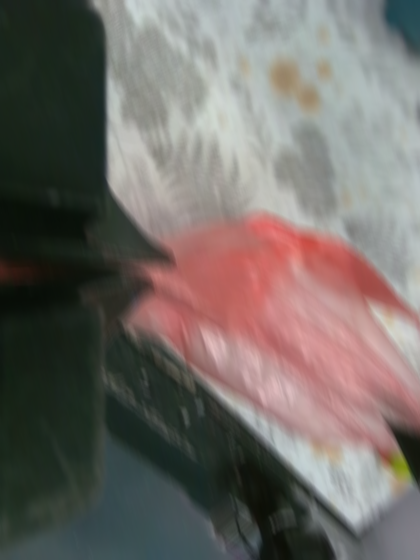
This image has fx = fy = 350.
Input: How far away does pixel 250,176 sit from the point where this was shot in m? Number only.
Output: 0.436
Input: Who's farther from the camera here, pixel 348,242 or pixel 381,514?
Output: pixel 381,514
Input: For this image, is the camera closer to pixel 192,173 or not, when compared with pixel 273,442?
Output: yes
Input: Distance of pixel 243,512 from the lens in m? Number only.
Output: 0.587
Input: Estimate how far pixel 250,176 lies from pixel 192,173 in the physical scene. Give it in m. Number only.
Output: 0.075
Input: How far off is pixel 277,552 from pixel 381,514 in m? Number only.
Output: 0.370
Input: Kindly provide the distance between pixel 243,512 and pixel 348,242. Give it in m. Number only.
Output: 0.477
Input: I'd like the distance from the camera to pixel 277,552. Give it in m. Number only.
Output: 0.472
